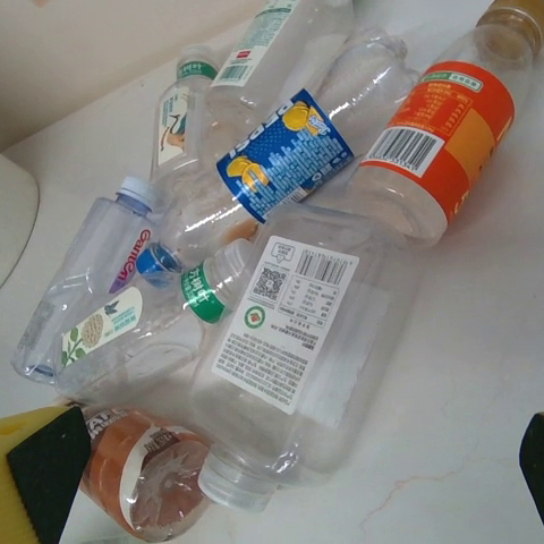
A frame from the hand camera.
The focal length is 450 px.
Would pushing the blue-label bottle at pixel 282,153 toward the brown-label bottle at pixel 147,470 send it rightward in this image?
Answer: No.
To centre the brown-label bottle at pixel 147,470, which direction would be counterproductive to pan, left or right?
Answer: Right.
